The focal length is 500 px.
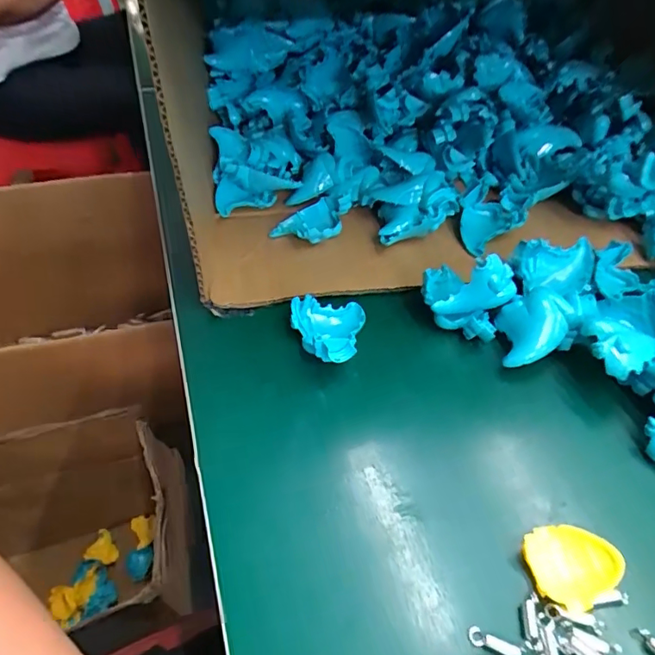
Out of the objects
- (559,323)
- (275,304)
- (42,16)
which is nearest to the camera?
(559,323)

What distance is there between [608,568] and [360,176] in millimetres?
374

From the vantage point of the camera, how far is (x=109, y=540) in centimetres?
94.2

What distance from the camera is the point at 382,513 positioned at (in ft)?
0.940

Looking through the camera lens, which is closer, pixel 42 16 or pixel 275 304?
pixel 275 304

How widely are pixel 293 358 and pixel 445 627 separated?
0.216m

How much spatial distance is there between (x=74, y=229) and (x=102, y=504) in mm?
569

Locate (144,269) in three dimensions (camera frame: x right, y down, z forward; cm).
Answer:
(-42.1, -13.4, 114.8)

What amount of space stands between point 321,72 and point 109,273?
0.767m

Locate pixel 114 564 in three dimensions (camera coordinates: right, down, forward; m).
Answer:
(-0.382, 0.425, 0.894)

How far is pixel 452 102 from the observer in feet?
1.581

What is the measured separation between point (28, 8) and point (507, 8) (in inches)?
42.94

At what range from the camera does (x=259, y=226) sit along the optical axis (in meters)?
0.481

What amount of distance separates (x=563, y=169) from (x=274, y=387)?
0.340 meters

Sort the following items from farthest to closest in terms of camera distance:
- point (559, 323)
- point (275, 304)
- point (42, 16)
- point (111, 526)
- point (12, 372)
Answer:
point (42, 16) → point (111, 526) → point (12, 372) → point (275, 304) → point (559, 323)

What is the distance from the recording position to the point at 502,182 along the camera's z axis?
1.632 ft

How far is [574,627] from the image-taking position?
240mm

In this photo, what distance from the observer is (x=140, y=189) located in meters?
1.017

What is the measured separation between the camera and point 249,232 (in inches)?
19.09

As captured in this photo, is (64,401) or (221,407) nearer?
(221,407)

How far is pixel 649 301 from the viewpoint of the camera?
368 millimetres

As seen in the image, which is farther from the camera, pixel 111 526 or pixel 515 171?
pixel 111 526

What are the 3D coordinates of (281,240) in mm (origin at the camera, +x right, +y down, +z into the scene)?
(-42, -80, 458)
